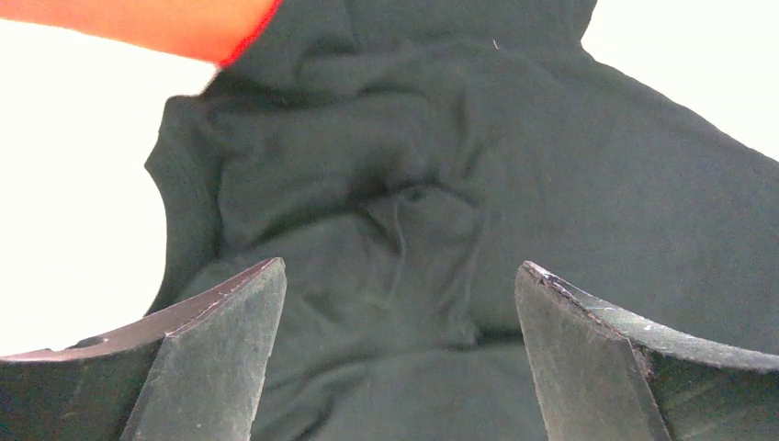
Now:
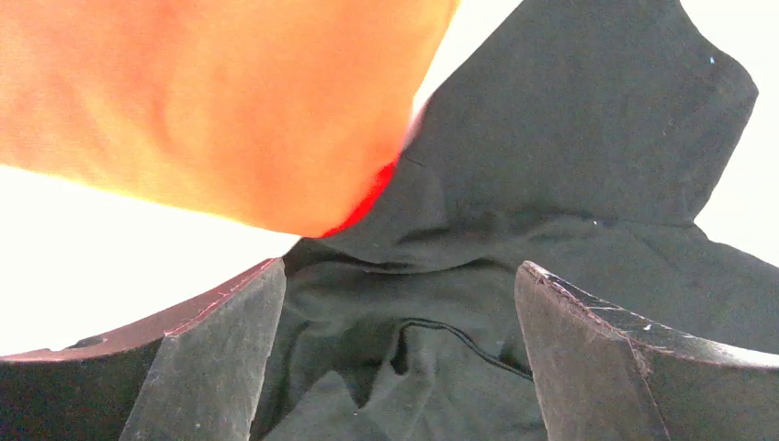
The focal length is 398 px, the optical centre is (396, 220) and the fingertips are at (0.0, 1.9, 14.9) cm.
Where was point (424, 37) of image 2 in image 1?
out of view
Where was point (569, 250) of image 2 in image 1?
[473, 70]
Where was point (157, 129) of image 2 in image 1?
out of view
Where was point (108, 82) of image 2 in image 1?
out of view
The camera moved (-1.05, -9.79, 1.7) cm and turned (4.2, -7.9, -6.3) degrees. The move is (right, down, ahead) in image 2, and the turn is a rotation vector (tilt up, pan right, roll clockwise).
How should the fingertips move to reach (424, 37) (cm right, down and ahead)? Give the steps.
Same point in image 1: out of view, so can't triangulate
Depth ≈ 20.9 cm
Right of the camera = (x - centre x) · depth / focal length = (424 - 396) · 20.9 / 398 = 1.5 cm
Down from the camera = (y - centre y) · depth / focal length = (37 - 220) · 20.9 / 398 = -9.6 cm
From the fingertips = (right, down, depth) - fingertips = (1.5, -9.6, 20.9) - (0.0, 1.9, 14.9) = (1.5, -11.5, 6.0) cm
Would closing now pinch that exact spot? no
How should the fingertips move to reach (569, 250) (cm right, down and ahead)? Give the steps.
Same point in image 1: (473, 70)
Lens distortion: small
Without the rotation = (473, 70) rotated by (-4.2, 7.9, 6.3) degrees = (544, 110)
Shift in y = 110 - 250 = -140 px
Pixels from centre = 110 - 220 = -110 px
Depth = (focal length · move down - pixels from centre · move ahead) / shift = (398 · (-9.79) - (-110) · 1.7) / (-140) = (-3896.42 - (-187)) / (-140) = -3709.42 / (-140) = 26.5 cm
Right of the camera = (x - centre x) · depth / focal length = (569 - 396) · 26.5 / 398 = 11.5 cm
Down from the camera = (y - centre y) · depth / focal length = (250 - 220) · 26.5 / 398 = 2.0 cm
From the fingertips = (right, down, depth) - fingertips = (11.5, 2.0, 26.5) - (0.0, 1.9, 14.9) = (11.5, 0.1, 11.6) cm
Would closing now pinch that exact spot? no
